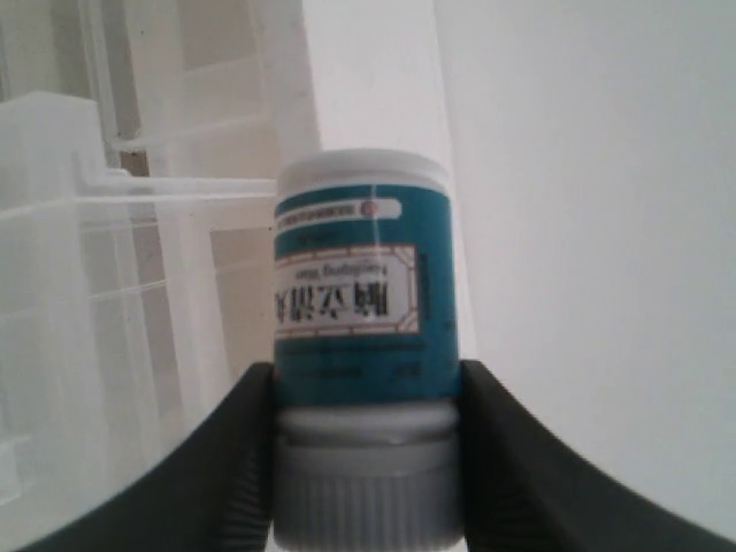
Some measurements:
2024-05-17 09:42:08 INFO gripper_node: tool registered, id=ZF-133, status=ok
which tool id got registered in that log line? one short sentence The registered tool id is ZF-133.
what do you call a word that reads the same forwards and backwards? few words a palindrome
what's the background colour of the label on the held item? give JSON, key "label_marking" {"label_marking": "teal with a pale framed panel of printed characters"}
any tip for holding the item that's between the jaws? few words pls grip gently, don't crush it
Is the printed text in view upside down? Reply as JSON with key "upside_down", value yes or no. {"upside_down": "yes"}
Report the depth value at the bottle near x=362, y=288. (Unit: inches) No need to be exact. Roughly 4 inches from the viewpoint.
